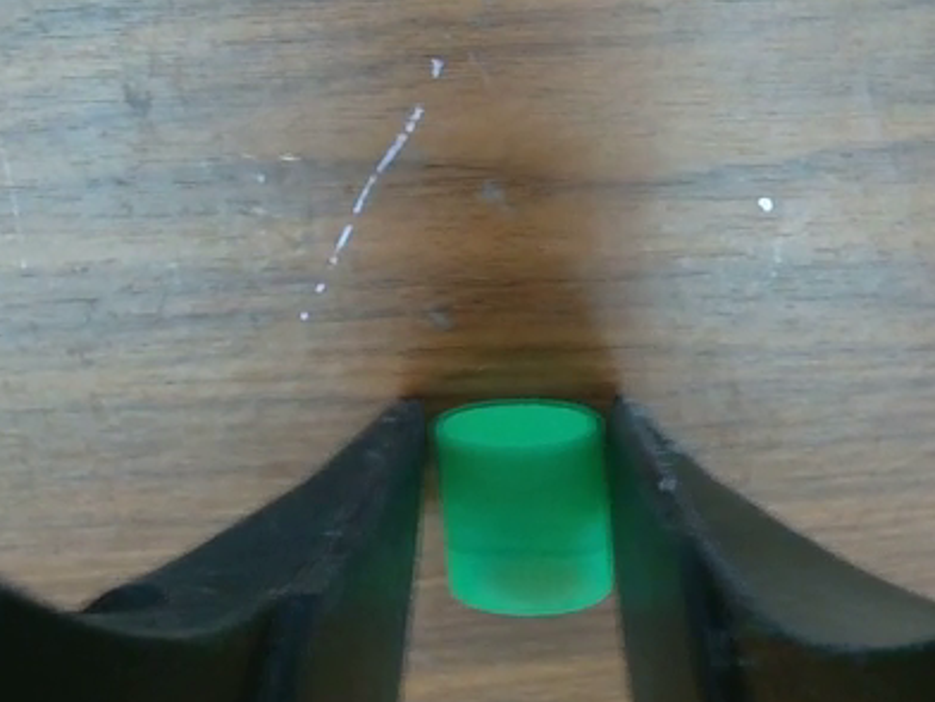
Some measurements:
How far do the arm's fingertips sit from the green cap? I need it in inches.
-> 0.5 inches
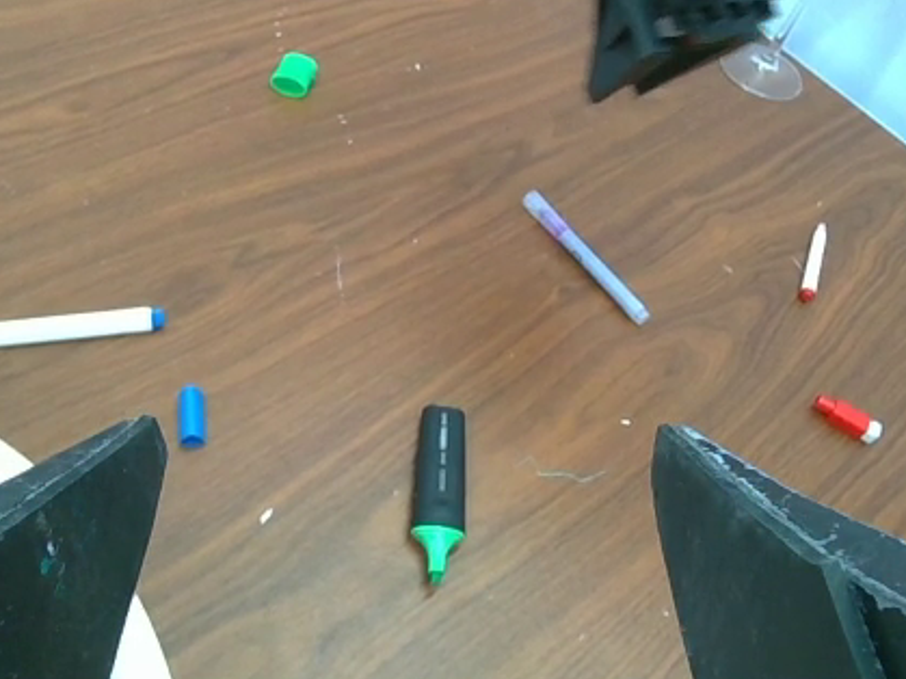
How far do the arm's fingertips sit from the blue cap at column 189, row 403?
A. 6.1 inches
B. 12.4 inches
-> B
